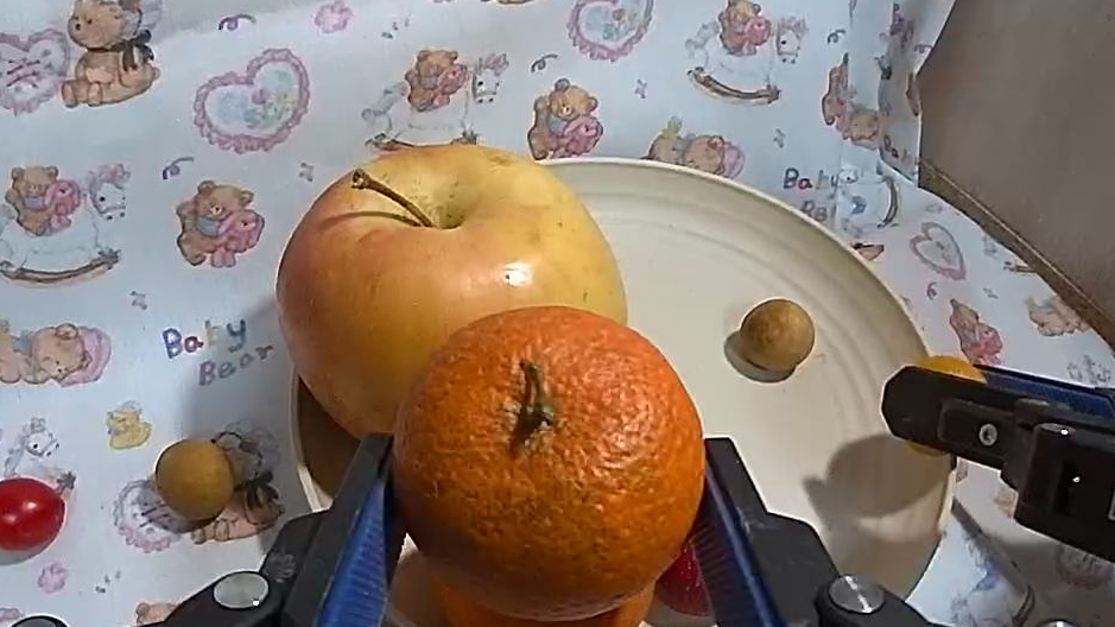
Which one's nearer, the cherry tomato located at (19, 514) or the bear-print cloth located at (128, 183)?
The cherry tomato
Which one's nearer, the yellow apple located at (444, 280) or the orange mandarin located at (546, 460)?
The orange mandarin
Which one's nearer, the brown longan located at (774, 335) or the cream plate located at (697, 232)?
The brown longan
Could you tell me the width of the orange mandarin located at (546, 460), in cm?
4.5 cm
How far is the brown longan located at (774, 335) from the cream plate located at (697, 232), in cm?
6.1 cm
